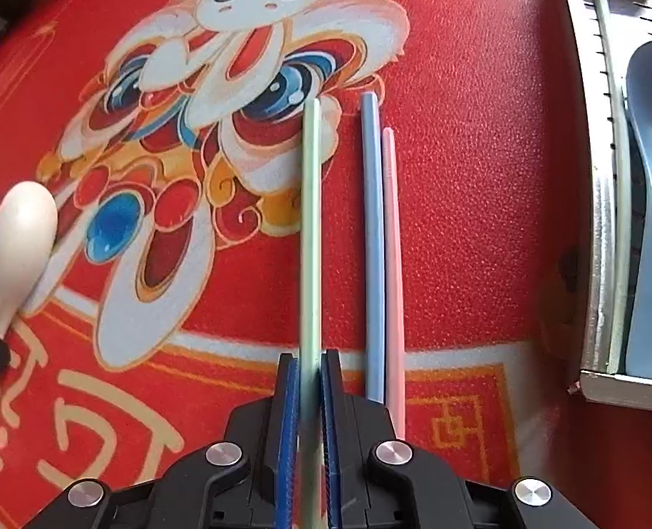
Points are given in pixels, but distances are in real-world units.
measured distance pixel (102, 337) to pixel (399, 7):
0.228m
3D distance between pixel (373, 436) and pixel (566, 17):
0.206m
dist pixel (354, 246) to pixel (273, 340):
0.045m
pixel (102, 337) depth from viewpoint:
0.172m
pixel (373, 436) camera range:
0.082m
depth separation pixel (598, 269) to pixel (399, 7):
0.118m
